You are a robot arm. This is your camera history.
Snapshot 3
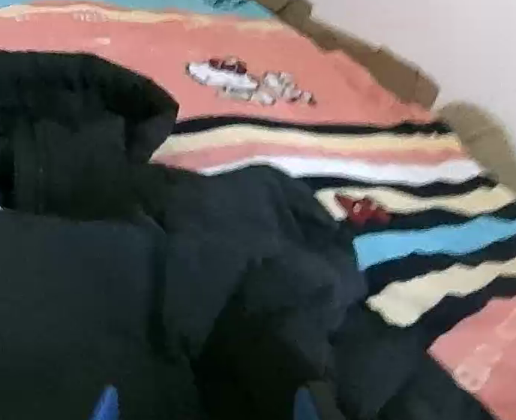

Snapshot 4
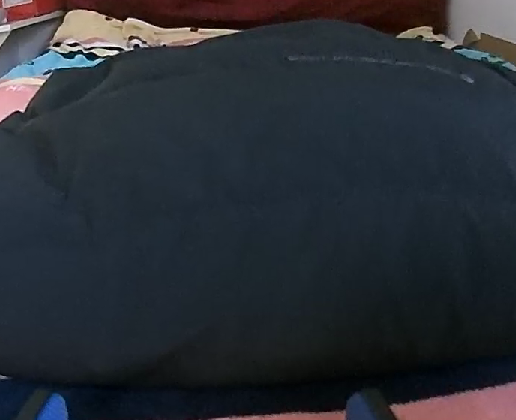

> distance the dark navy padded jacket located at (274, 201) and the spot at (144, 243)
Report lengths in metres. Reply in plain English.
Around 0.051 meters.
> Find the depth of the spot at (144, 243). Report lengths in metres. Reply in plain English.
It's roughly 0.166 meters from the lens.
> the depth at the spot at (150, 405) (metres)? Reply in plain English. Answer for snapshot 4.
Depth: 0.189 meters.
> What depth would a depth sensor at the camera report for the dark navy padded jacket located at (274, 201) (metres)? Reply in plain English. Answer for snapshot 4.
Depth: 0.173 meters.
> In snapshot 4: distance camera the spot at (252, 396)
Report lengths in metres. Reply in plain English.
0.195 meters or so.
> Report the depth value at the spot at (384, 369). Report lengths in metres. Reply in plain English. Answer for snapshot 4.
I'd estimate 0.193 meters.
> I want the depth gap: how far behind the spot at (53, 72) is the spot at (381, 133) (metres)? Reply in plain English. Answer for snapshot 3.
0.361 meters.
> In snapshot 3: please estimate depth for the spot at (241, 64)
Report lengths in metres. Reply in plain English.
0.928 meters.
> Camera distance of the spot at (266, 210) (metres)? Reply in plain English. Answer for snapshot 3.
Approximately 0.337 meters.
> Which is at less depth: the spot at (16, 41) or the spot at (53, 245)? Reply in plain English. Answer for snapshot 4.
Looks like the spot at (53, 245).
